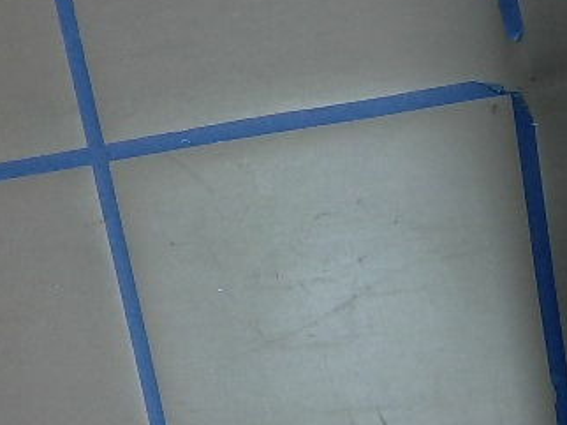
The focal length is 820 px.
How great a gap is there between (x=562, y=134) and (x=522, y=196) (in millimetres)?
40

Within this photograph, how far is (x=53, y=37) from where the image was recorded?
1.571 ft

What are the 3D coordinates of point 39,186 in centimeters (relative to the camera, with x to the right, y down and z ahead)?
(-14.0, -1.6, 49.7)

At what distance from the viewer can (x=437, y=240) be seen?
0.451 metres

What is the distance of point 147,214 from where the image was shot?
0.486 metres

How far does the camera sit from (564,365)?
44.8 centimetres

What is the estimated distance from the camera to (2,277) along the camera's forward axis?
20.22 inches

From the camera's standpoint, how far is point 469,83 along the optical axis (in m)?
0.431

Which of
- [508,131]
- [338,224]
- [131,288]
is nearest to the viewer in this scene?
[508,131]

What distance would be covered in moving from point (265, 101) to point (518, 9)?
0.481 feet

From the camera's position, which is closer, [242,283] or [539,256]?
[539,256]

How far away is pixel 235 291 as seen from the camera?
1.585 feet

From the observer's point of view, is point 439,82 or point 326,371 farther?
point 326,371

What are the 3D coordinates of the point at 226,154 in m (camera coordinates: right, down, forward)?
(-0.032, -0.033, 0.469)

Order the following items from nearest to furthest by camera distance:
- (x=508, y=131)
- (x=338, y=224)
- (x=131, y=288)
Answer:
(x=508, y=131)
(x=338, y=224)
(x=131, y=288)

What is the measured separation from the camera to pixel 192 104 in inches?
18.43

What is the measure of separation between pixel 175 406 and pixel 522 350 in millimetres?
209

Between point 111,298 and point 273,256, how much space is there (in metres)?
0.102

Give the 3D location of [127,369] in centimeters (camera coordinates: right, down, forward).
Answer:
(-9.2, 9.4, 50.7)

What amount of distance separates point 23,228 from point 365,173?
205 mm

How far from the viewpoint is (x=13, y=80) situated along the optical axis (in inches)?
19.24

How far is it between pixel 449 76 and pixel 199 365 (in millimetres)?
224

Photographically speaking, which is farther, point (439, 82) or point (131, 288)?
point (131, 288)
